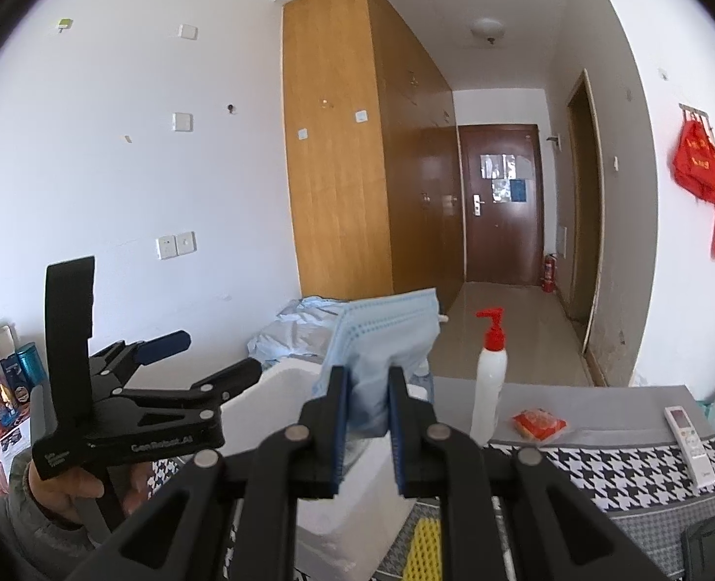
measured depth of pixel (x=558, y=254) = 2.89m
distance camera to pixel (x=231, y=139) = 1.21m
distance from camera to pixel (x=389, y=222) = 1.43m
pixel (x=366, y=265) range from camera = 1.55m
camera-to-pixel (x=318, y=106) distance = 1.39m
